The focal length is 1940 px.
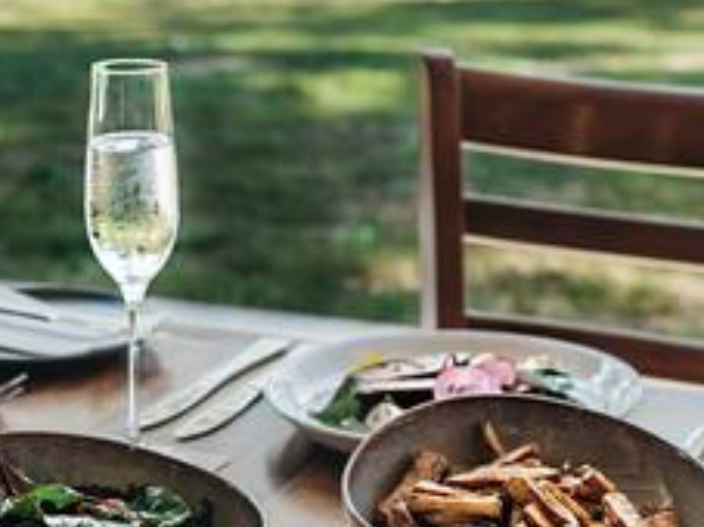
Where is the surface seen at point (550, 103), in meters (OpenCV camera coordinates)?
(0.20, -0.16, 2.00)

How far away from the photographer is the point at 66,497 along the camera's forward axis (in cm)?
113

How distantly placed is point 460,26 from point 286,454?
5919 mm

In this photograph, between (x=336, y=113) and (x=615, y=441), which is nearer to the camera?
(x=615, y=441)

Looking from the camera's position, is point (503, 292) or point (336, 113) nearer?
point (503, 292)

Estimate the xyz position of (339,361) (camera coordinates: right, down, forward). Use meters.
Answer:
(-0.01, 0.08, 1.55)

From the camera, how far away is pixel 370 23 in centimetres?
746

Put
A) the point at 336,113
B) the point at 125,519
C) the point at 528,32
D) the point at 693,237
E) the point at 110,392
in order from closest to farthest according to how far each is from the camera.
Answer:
the point at 125,519 < the point at 110,392 < the point at 693,237 < the point at 336,113 < the point at 528,32

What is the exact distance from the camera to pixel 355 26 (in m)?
7.41

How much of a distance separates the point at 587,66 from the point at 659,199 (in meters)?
1.56

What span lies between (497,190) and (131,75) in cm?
376

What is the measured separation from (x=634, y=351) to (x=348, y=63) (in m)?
4.70

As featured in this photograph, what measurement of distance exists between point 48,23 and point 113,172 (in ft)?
21.4

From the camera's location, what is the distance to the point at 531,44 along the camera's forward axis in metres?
6.72

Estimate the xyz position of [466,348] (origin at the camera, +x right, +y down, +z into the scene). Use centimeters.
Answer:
(9, 7, 158)

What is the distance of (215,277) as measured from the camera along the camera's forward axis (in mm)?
4204

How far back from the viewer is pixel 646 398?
1.52m

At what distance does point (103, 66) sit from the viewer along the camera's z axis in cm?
128

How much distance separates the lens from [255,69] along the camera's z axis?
651 cm

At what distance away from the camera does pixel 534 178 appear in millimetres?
5143

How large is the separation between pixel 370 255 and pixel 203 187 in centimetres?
75

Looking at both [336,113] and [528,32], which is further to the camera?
[528,32]

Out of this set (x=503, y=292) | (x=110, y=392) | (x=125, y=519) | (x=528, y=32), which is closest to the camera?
(x=125, y=519)
